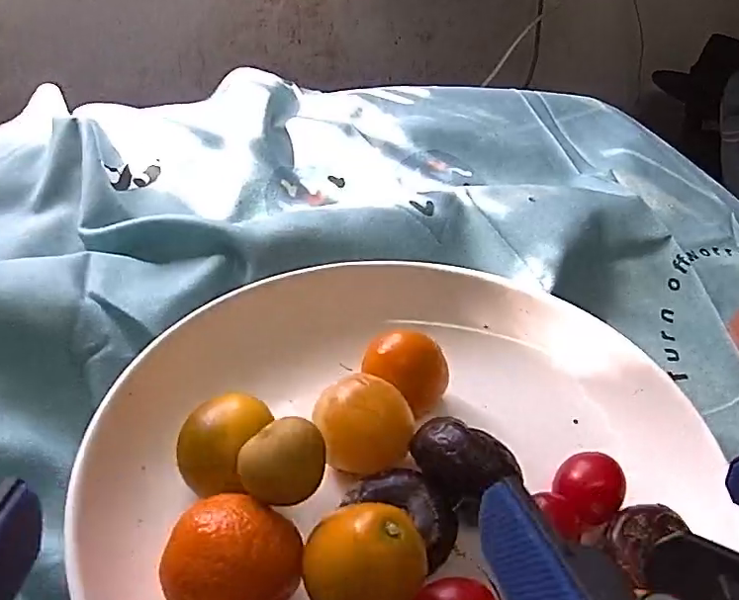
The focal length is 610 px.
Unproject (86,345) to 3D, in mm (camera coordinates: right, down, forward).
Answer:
(-121, 19, 241)

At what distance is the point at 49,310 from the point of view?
0.24 meters

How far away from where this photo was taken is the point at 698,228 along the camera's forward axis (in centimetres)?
40.6

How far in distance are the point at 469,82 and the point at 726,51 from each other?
52.4 centimetres

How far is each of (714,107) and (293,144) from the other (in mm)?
887

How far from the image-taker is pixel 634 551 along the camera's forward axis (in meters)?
0.19

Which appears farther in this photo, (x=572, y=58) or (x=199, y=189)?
(x=572, y=58)

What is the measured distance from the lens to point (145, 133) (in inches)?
16.76

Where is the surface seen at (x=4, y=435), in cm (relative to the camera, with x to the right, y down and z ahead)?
(-14.3, 5.4, 20.5)

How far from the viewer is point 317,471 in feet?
0.61

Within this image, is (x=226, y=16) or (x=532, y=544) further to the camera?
(x=226, y=16)

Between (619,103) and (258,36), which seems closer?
(258,36)

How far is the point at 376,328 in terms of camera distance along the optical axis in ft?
0.95

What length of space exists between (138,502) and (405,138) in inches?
14.01

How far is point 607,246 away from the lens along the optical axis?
1.166 ft

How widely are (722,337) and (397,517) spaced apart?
261 millimetres

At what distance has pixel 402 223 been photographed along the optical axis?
1.093 feet

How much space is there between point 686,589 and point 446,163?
0.39m

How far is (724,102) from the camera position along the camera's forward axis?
900mm

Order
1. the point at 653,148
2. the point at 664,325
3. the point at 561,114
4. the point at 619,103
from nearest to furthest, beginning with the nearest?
the point at 664,325
the point at 653,148
the point at 561,114
the point at 619,103

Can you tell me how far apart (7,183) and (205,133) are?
0.15 m

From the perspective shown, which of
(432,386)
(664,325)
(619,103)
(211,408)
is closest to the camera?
(211,408)

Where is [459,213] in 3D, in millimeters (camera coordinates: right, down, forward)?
(54, -51, 354)
